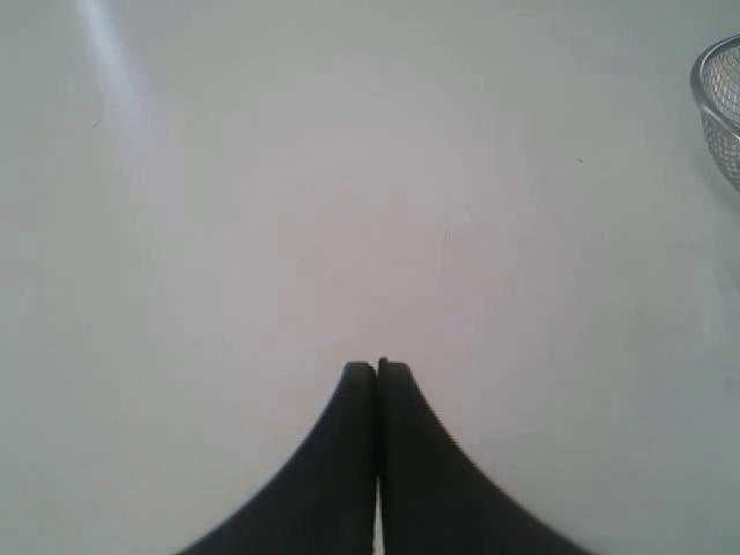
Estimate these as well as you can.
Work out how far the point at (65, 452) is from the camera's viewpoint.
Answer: 0.235 metres
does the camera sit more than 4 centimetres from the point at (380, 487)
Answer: yes
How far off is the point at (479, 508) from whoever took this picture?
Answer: 0.068 metres
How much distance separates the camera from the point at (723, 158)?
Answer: 0.330 metres
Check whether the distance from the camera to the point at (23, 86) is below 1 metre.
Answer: yes
